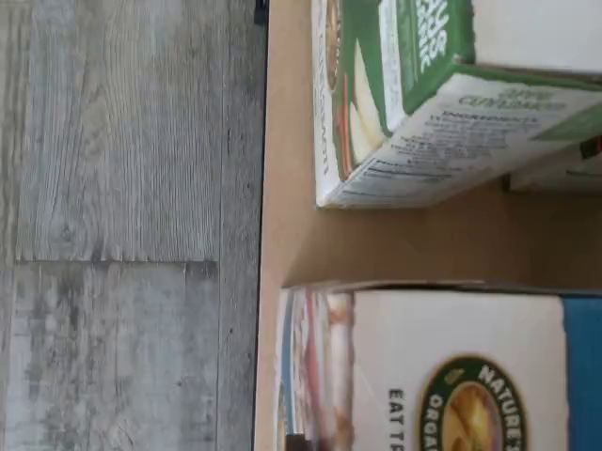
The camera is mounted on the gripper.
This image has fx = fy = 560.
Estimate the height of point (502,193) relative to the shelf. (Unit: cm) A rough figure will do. 0cm
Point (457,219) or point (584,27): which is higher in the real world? point (584,27)
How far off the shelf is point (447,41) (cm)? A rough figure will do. 20cm
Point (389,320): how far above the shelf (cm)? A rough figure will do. 20cm
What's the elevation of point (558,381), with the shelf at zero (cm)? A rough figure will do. 20cm
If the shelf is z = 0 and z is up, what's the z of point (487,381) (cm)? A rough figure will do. 20cm
